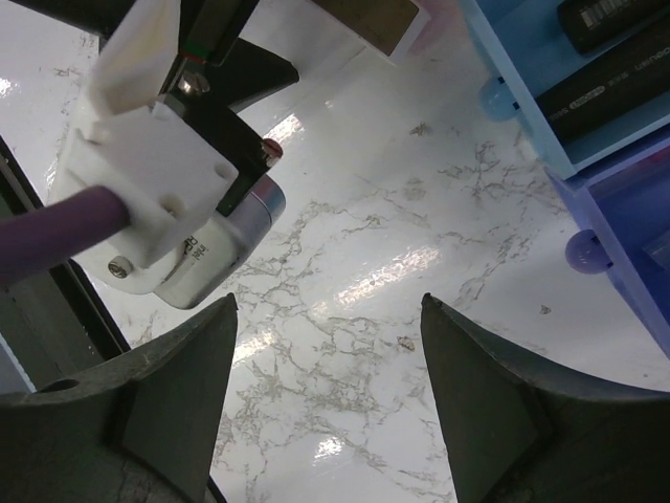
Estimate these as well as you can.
the spot at (356, 353) range from camera = 27.2 cm
the violet-blue bin @ (627, 204) range from camera = 19.2 cm
the spot at (320, 330) range from camera = 27.8 cm
the spot at (54, 188) range from camera = 8.4 cm
the spot at (183, 88) range from camera = 8.9 cm
the spot at (249, 296) range from camera = 29.2 cm
depth reading for the spot at (231, 351) = 14.4 cm
